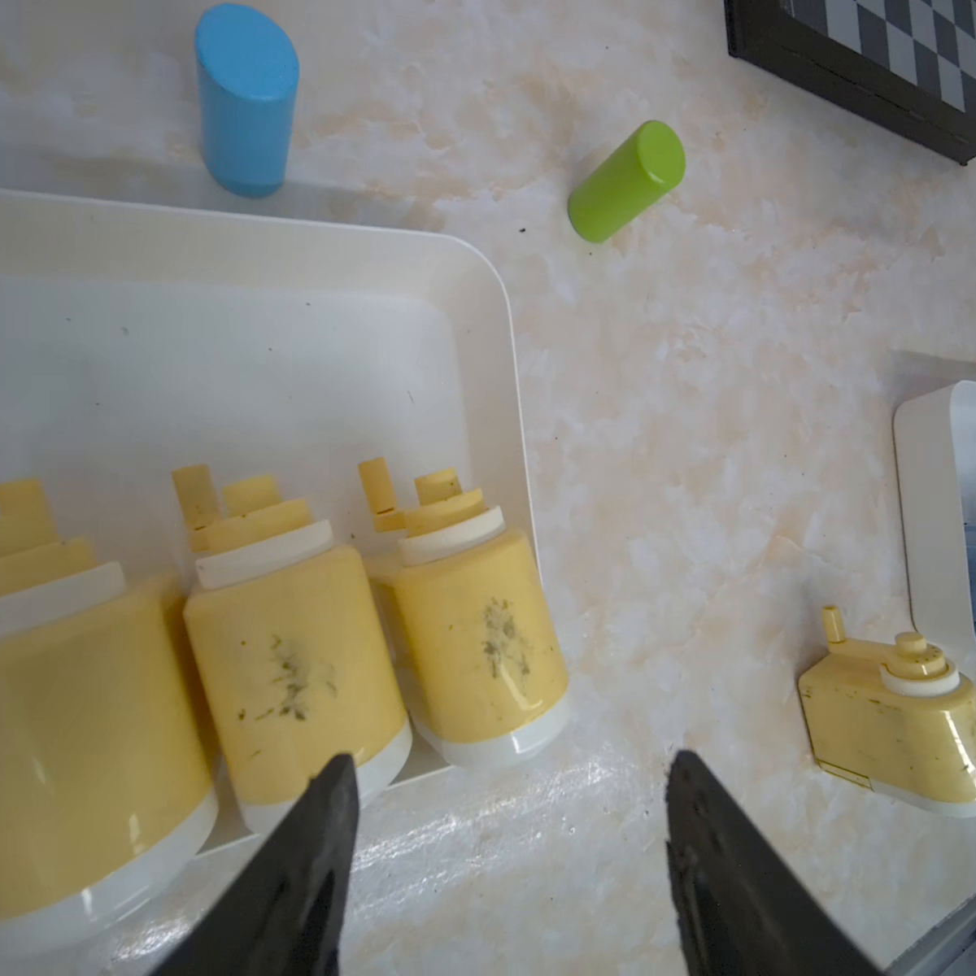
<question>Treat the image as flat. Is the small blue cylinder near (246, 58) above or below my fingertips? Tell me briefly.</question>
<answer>In the image, the small blue cylinder near (246, 58) is above the fingertips.</answer>
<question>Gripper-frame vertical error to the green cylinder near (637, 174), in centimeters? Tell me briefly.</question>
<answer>Shift 9.0cm up.</answer>
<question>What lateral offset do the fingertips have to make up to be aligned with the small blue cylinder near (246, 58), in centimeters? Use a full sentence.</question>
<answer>Lining my fingers up with the small blue cylinder near (246, 58) takes a sideways move of 8.4cm left.</answer>
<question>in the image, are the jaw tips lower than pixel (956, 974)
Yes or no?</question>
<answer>No.</answer>
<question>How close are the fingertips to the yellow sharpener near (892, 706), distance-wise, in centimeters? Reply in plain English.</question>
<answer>Straight-line range from the fingertips to the yellow sharpener near (892, 706): 28.9cm.</answer>
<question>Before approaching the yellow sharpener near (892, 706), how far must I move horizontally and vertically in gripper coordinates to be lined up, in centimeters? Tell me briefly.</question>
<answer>Move the gripper 20.1cm right and 14.8cm down.</answer>
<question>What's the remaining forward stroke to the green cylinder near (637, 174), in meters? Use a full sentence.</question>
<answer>In the pointing direction, the distance still to close between the jaws and the green cylinder near (637, 174) is 0.219m.</answer>
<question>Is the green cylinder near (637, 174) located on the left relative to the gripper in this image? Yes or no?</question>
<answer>No</answer>
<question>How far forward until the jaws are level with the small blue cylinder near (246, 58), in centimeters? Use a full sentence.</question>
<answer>Looking down the gripper's axis, the fingertips are behind the small blue cylinder near (246, 58) by 14.4cm.</answer>
